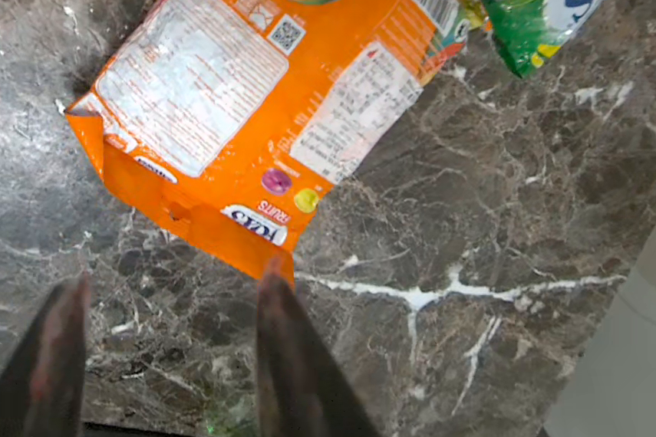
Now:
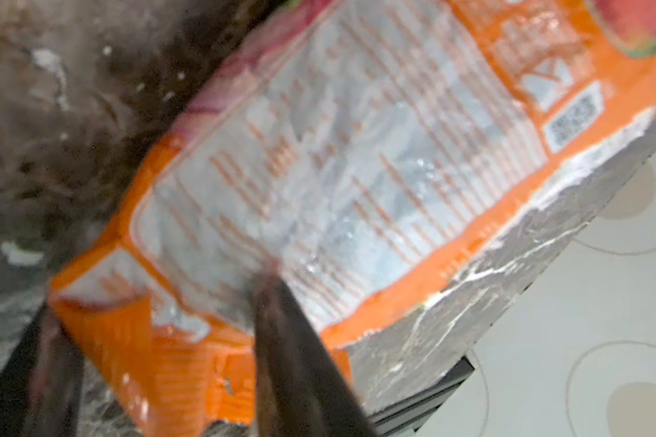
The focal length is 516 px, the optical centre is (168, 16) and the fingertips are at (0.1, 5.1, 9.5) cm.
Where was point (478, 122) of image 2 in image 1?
[236, 37]
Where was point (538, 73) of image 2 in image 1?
[255, 12]
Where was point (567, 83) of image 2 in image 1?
[269, 16]
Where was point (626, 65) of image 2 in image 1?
[303, 8]
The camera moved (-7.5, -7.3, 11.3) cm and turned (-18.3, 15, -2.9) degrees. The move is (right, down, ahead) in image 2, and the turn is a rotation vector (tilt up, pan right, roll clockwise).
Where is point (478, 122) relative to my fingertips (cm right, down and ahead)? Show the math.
Match in image 1: (236, 37)
Lens distortion: small
Without the rotation = (236, 37) rotated by (18.3, -15, 2.9) degrees = (102, -133)
Parallax in x = 102 - 478 = -376 px
Pixels from centre = 102 - 168 = -66 px
Depth = (focal length · move right - pixels from centre · move ahead) / parallax = (516 · (-7.5) - (-66) · 11.3) / (-376) = (-3870 - (-745.8)) / (-376) = -3124.2 / (-376) = 8.3 cm
Right of the camera = (x - centre x) · depth / focal length = (478 - 168) · 8.3 / 516 = 5.0 cm
Down from the camera = (y - centre y) · depth / focal length = (122 - 16) · 8.3 / 516 = 1.7 cm
From the fingertips = (right, down, depth) - fingertips = (5.0, 1.7, 8.3) - (0.1, 5.1, 9.5) = (4.9, -3.4, -1.2) cm
Would the fingertips close on that exact spot? no
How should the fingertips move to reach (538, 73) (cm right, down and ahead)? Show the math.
Match in image 1: (255, 12)
Lens distortion: small
Without the rotation = (255, 12) rotated by (18.3, -15, 2.9) degrees = (123, -158)
Parallax in x = 123 - 538 = -415 px
Pixels from centre = 123 - 168 = -45 px
Depth = (focal length · move right - pixels from centre · move ahead) / parallax = (516 · (-7.5) - (-45) · 11.3) / (-415) = (-3870 - (-508.5)) / (-415) = -3361.5 / (-415) = 8.1 cm
Right of the camera = (x - centre x) · depth / focal length = (538 - 168) · 8.1 / 516 = 5.8 cm
Down from the camera = (y - centre y) · depth / focal length = (73 - 16) · 8.1 / 516 = 0.9 cm
From the fingertips = (right, down, depth) - fingertips = (5.8, 0.9, 8.1) - (0.1, 5.1, 9.5) = (5.7, -4.2, -1.4) cm
Would the fingertips close on that exact spot? no
